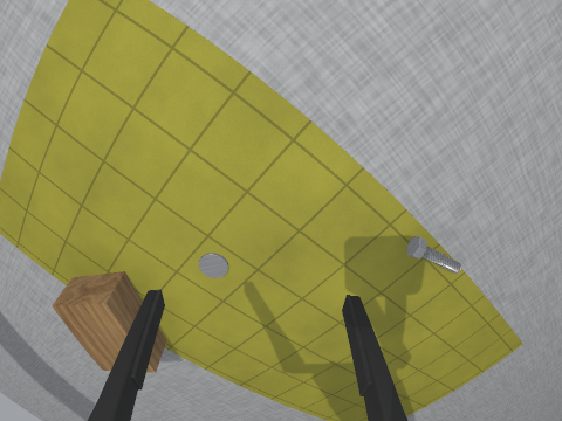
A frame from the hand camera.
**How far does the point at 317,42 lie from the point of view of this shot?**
~14.5 centimetres

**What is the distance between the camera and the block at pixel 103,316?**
~19.0 centimetres

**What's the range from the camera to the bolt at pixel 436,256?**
~19.3 centimetres

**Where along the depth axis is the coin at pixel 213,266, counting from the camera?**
~20.6 centimetres

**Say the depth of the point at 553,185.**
~17.8 centimetres

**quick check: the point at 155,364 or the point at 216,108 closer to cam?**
the point at 216,108

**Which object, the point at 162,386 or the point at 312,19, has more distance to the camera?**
the point at 162,386

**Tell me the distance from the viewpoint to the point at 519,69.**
~14.4 centimetres

